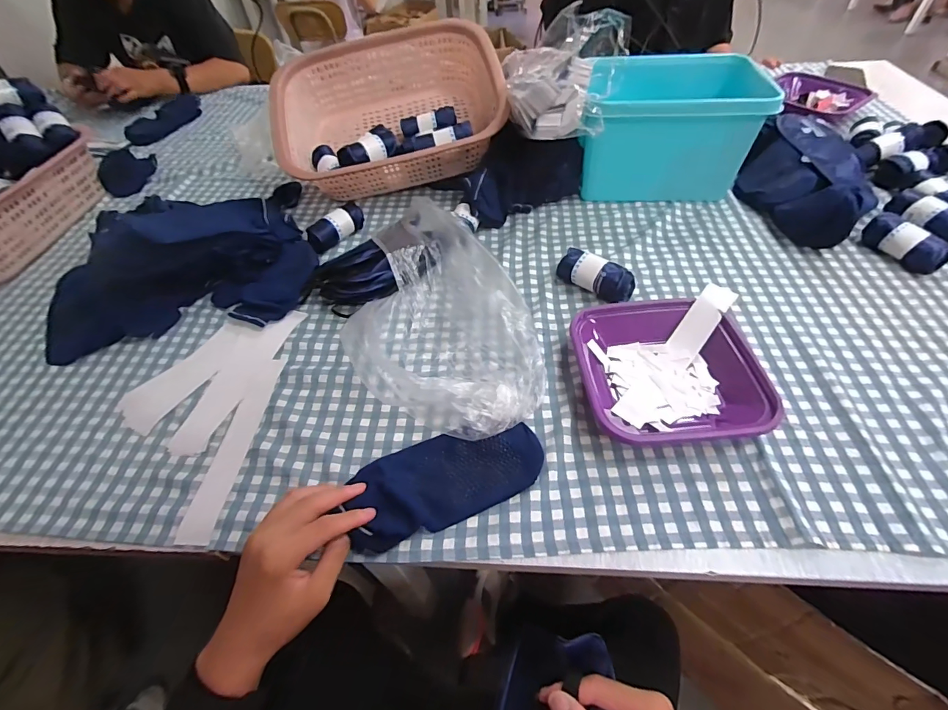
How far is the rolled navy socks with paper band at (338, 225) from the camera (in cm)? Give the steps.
Opposite edges: (309, 243), (361, 209)
Actual size ≈ 9.8 cm
Size in the image = √((361 − 309)² + (243 − 209)²) = 62 px
Focal length ≈ 420 px
Depth = focal length × actual size / size in the image = 420 × 9.8 / 62 = 66.4 cm
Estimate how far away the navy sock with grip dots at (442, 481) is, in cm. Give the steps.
Opposite edges: (343, 509), (536, 434)
Actual size ≈ 20.0 cm
Size in the image = √((536 − 343)² + (509 − 434)²) = 207 px
Depth = focal length × actual size / size in the image = 420 × 20.0 / 207 = 40.6 cm
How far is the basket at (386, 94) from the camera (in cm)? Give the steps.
Opposite edges: (271, 141), (505, 83)
Actual size ≈ 41.9 cm
Size in the image = √((505 − 271)² + (141 − 83)²) = 241 px
Depth = focal length × actual size / size in the image = 420 × 41.9 / 241 = 73.0 cm
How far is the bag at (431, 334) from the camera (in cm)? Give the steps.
Opposite edges: (376, 236), (534, 412)
Actual size ≈ 29.8 cm
Size in the image = √((534 − 376)² + (412 − 236)²) = 237 px
Depth = focal length × actual size / size in the image = 420 × 29.8 / 237 = 52.8 cm
